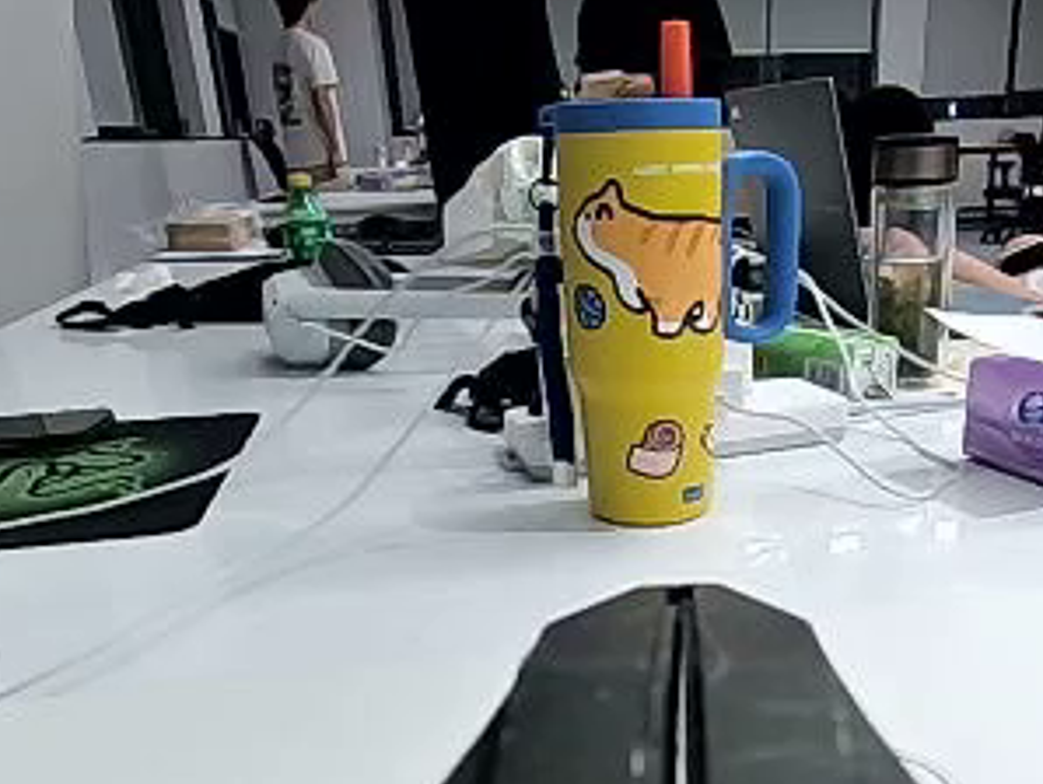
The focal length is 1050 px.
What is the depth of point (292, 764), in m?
0.349
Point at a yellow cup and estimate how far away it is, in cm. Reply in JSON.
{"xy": [649, 173], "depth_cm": 49.8}
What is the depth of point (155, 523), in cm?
58.8
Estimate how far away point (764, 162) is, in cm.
55.8
